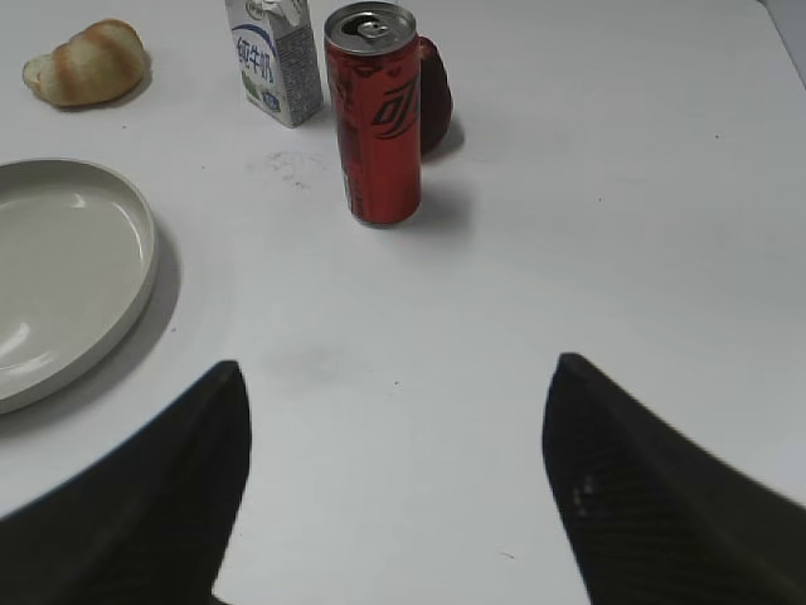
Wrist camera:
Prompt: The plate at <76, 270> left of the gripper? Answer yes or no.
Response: Yes.

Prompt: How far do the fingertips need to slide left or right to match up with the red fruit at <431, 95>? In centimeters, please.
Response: Right 3.0 centimeters.

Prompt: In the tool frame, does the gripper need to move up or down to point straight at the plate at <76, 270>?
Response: Down.

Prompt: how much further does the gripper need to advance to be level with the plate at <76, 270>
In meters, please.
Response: 0.291 meters.

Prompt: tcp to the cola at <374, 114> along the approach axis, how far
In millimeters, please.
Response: 272 millimeters.

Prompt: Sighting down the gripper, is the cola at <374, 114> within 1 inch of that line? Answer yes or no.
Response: Yes.

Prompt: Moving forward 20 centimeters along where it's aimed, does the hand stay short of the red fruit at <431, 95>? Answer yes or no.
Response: Yes.

